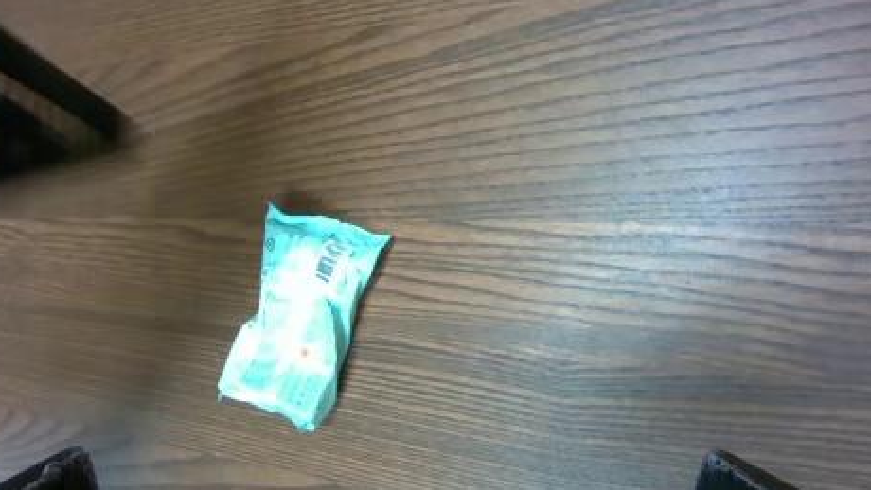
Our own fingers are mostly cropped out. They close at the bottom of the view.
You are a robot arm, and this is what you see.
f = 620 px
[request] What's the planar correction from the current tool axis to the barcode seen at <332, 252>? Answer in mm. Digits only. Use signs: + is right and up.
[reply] -37, -77
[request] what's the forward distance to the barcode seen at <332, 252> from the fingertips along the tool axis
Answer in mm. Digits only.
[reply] 260
